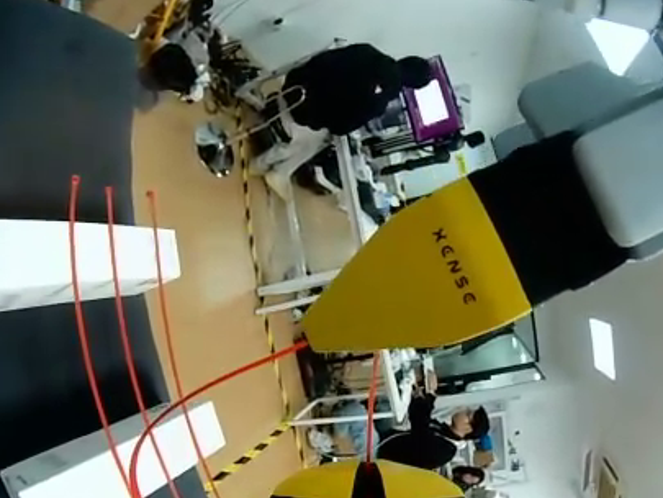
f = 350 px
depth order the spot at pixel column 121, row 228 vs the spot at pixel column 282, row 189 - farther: the spot at pixel column 282, row 189
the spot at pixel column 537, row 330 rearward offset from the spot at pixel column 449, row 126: 2.9 m
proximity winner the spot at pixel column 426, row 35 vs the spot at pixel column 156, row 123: the spot at pixel column 156, row 123
